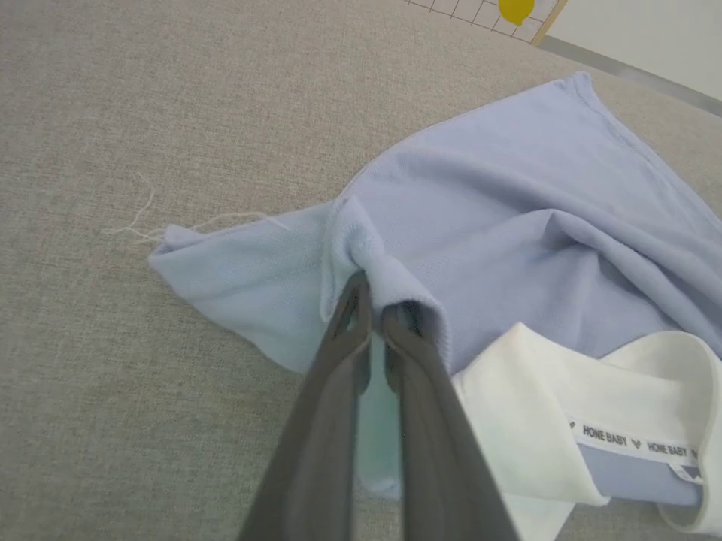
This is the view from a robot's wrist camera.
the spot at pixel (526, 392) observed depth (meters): 0.151
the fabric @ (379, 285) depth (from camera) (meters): 0.095
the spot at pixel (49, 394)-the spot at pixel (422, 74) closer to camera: spot at pixel (49, 394)
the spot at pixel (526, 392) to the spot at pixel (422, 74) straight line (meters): 0.239
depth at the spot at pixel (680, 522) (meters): 0.170
